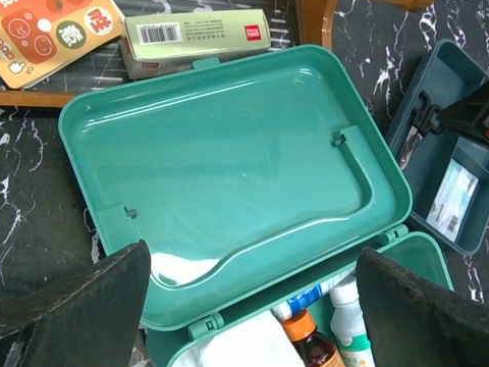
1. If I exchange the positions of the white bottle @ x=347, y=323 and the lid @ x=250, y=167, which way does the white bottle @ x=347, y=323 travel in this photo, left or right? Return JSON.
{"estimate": "left"}
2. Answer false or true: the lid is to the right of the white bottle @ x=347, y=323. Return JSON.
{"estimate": "false"}
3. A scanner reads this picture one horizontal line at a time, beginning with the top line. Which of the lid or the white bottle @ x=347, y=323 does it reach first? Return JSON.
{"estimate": "the lid"}
